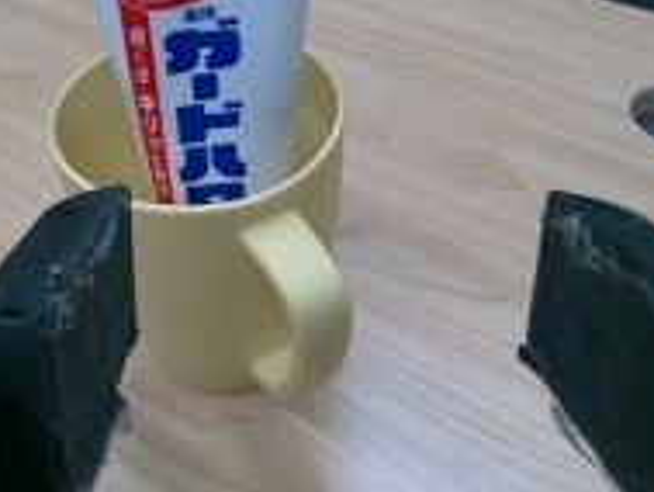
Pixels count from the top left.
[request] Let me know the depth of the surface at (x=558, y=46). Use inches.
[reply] Estimated at 16.3 inches.
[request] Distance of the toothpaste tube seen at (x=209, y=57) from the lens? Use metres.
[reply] The toothpaste tube seen at (x=209, y=57) sits about 0.190 metres away.
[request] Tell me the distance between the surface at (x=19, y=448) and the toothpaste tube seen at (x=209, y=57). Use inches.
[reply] Straight line: 5.4 inches.
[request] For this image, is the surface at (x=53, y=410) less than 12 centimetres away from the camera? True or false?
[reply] True
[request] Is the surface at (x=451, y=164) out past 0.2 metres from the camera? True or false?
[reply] True
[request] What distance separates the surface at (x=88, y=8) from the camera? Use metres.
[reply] About 0.447 metres.
